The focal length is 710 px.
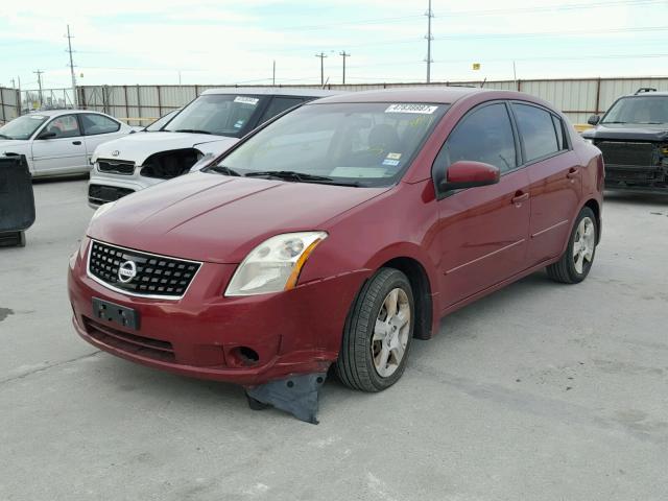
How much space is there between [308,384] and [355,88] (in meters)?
27.9

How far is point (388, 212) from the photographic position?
3.81 m

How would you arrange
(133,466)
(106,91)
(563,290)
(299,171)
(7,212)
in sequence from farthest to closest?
(106,91) > (7,212) > (563,290) > (299,171) > (133,466)

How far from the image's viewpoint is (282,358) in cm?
338

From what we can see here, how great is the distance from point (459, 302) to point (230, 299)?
1.76 m

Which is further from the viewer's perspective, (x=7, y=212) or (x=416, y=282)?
(x=7, y=212)

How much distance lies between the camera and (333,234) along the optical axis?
11.5 ft

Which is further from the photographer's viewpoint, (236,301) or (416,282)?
(416,282)

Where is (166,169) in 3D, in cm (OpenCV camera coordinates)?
(-203, -98, 862)

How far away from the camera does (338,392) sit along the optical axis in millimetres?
3842

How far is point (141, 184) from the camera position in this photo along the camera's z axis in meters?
8.28

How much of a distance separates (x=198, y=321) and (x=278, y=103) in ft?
20.6

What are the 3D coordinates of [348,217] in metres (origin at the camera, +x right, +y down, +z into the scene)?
(0.07, -0.17, 3.61)

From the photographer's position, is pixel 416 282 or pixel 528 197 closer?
pixel 416 282

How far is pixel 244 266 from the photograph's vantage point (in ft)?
10.9

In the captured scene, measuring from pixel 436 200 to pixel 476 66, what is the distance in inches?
1242

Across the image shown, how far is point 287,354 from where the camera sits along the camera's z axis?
11.1 ft

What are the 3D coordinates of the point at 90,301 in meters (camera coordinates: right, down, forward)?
(-1.27, 0.26, 3.69)

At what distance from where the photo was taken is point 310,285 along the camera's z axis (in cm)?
336

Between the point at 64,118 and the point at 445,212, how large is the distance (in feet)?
37.5

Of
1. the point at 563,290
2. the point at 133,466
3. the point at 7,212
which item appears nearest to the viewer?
the point at 133,466

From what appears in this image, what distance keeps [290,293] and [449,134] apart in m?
1.70

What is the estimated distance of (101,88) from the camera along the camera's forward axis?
126ft
